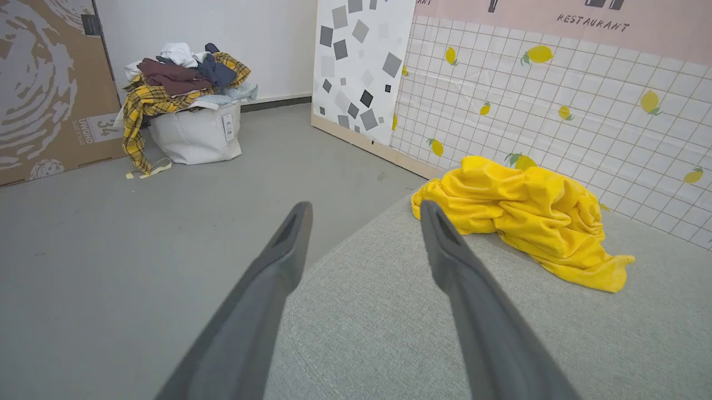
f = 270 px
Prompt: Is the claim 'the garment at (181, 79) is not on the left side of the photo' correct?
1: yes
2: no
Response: 2: no

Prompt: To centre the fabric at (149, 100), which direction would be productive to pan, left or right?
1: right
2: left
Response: 2: left

